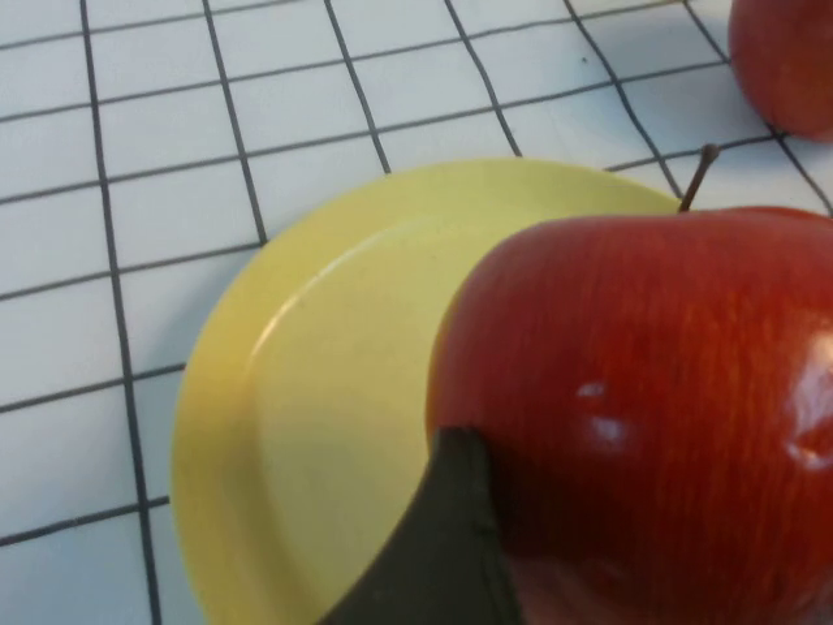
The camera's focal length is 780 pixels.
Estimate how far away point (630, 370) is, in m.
0.094
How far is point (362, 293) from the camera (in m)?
0.251
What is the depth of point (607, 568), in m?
0.096
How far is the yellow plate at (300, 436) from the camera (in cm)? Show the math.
Physical span ≈ 15.9 cm
Edges: (185, 557), (528, 160)
Span in pixels = sqrt((528 - 185)^2 + (557 - 160)^2) = 525 px
Distance = focal length * physical span / span in pixels = 780 * 15.9 / 525 = 23.6 cm
